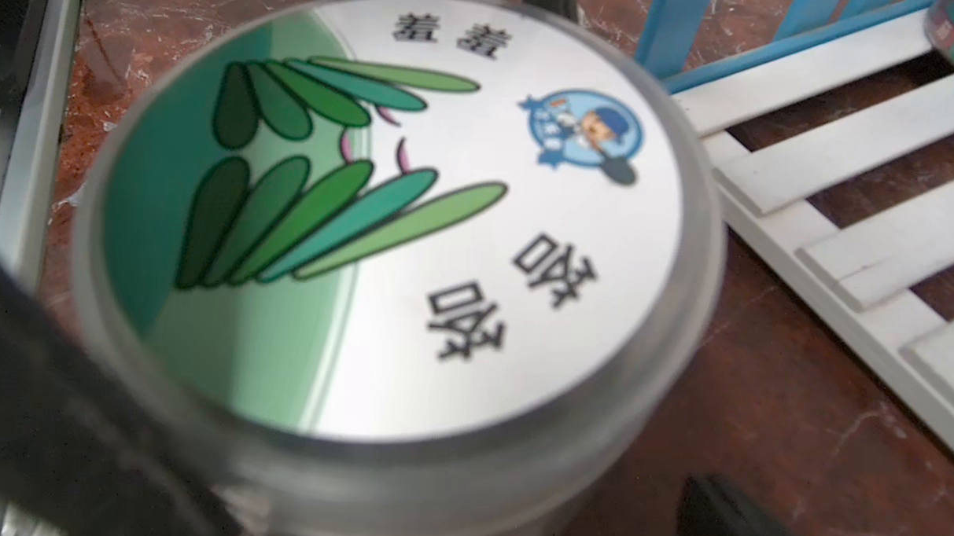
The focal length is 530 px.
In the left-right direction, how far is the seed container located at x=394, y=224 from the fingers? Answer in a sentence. The lateral move that lines the hand up with the seed container located at x=394, y=224 is 0.5 centimetres to the left.
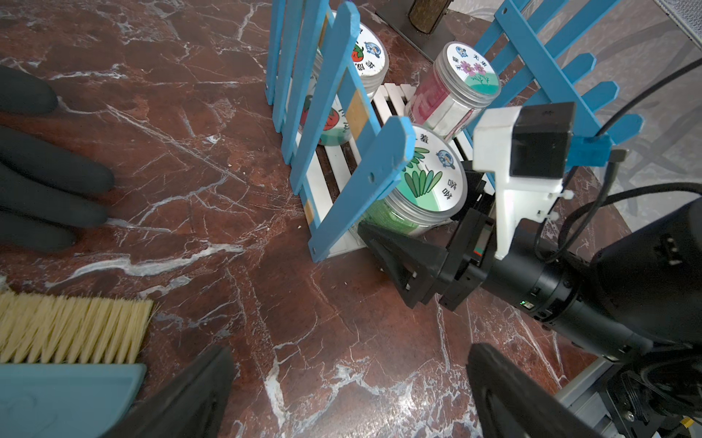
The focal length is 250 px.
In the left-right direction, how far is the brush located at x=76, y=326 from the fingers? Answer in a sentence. The lateral move that lines the hand up with the brush located at x=76, y=326 is 17.9 centimetres to the left.
